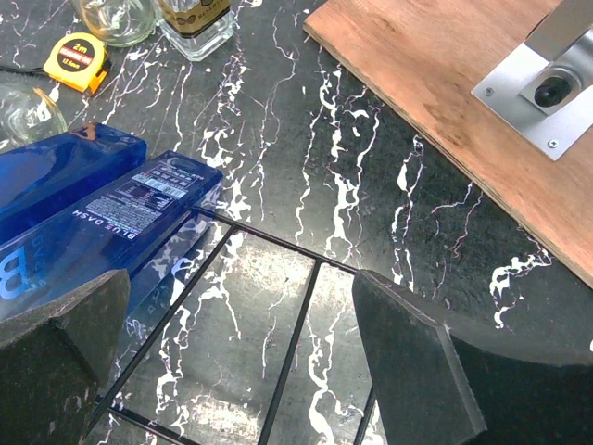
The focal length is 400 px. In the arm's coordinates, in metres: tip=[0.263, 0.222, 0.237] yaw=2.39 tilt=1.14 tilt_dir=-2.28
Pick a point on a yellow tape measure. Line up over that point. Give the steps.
Yellow tape measure: at (76, 65)
Going straight down, the gripper lands at: (260, 311)
Offset right in the picture ≈ -0.183 m
Offset up in the picture ≈ 0.246 m
Picture right, in the arm's axes = (cos(yaw), sin(yaw)) = (cos(2.39), sin(2.39)) = (-0.731, 0.683)
Picture up, in the arm's axes = (-sin(yaw), cos(yaw)) = (-0.683, -0.731)
Move = offset right × picture right + offset up × picture up = -0.183 × (-0.731, 0.683) + 0.246 × (-0.683, -0.731) = (-0.034, -0.305) m
Target = tip + move = (0.263, 0.222) + (-0.034, -0.305) = (0.229, -0.083) m
Distance to move = √((-0.034)² + (-0.305)²) = 0.307 m
Already lined up (within 0.02 m)? 0.307 ≥ 0.02, so no
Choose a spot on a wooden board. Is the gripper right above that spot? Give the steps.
Wooden board: at (420, 46)
Going straight down, the gripper lands at: (260, 311)
Offset right in the picture ≈ 0.166 m
Offset up in the picture ≈ 0.258 m
Picture right, in the arm's axes = (cos(yaw), sin(yaw)) = (cos(2.39), sin(2.39)) = (-0.731, 0.683)
Picture up, in the arm's axes = (-sin(yaw), cos(yaw)) = (-0.683, -0.731)
Move = offset right × picture right + offset up × picture up = 0.166 × (-0.731, 0.683) + 0.258 × (-0.683, -0.731) = (-0.298, -0.075) m
Target = tip + move = (0.263, 0.222) + (-0.298, -0.075) = (-0.035, 0.147) m
Distance to move = √((-0.298)² + (-0.075)²) = 0.307 m
Lined up (within 0.02 m)? 0.307 ≥ 0.02, so no
